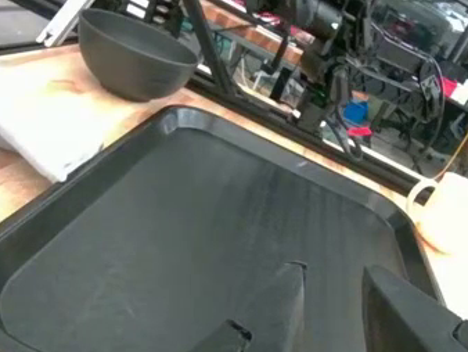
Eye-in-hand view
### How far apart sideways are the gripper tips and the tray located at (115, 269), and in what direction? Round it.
5 in to the left.

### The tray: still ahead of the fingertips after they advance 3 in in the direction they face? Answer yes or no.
Yes.

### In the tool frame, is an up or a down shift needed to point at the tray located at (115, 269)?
Down.

